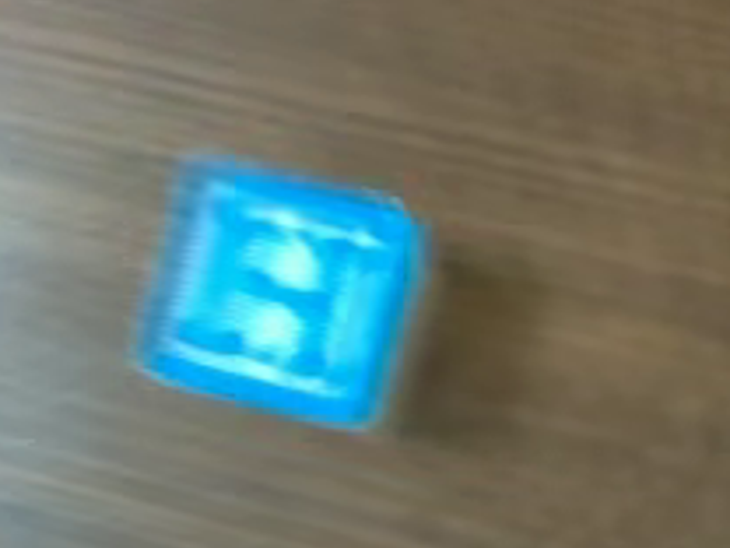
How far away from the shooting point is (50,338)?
0.187 metres

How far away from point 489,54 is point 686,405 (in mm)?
64

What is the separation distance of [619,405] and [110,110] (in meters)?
0.095

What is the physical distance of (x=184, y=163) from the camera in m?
0.189

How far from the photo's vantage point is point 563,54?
0.184 m

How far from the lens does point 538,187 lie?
0.595 feet

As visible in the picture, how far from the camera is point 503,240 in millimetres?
181

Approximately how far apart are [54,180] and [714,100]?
106mm

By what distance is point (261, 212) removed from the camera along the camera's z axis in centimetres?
15.5

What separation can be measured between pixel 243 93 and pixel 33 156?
0.036 m

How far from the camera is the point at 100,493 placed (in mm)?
182

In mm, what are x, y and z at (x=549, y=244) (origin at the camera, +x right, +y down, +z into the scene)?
(29, -4, 180)

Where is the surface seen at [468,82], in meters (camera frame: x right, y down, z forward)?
(0.017, -0.030, 0.186)

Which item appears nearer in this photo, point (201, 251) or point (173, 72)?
point (201, 251)

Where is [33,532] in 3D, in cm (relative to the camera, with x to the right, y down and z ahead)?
(-5.3, 4.1, 18.2)

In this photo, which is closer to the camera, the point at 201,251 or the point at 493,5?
the point at 201,251

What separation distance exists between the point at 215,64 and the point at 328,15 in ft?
0.065

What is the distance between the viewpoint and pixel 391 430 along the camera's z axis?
178mm

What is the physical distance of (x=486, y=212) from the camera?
18.2cm
